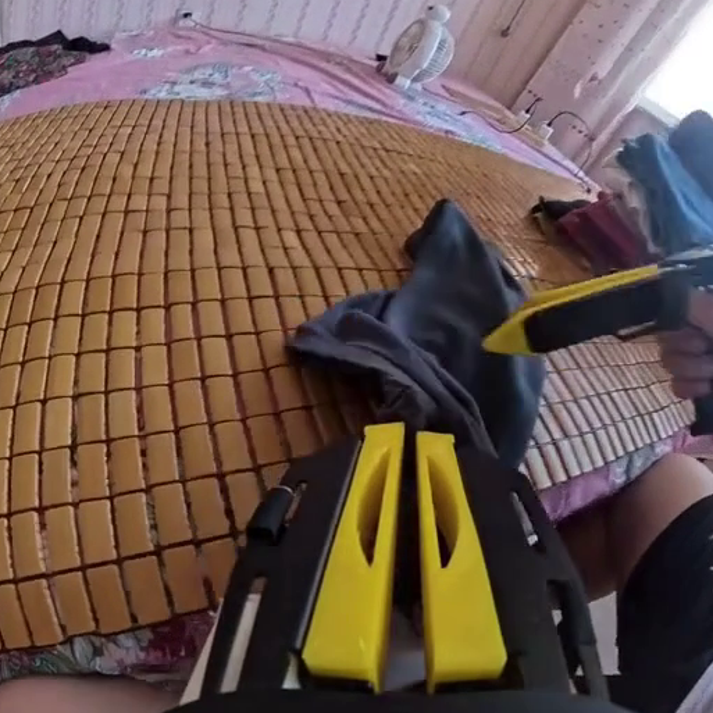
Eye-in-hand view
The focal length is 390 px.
| depth gap the spot at pixel <171, 300> vs the spot at pixel <138, 499> (centimeters) | 13 |
| depth gap the spot at pixel <134, 123> vs the spot at pixel <656, 595> (centimeters) | 35 |
| depth gap the spot at pixel <330, 103> vs the spot at pixel <95, 480> (centimeters) | 72 |
| 3D distance between the spot at pixel <95, 480> and the spot at pixel <171, 300> (centimeters) | 20 |
| 3D dist the spot at pixel <138, 499> to the spot at pixel <257, 166> (centimeters) | 57 |
| distance from camera to the spot at pixel <257, 166> (centimeters) | 64 |
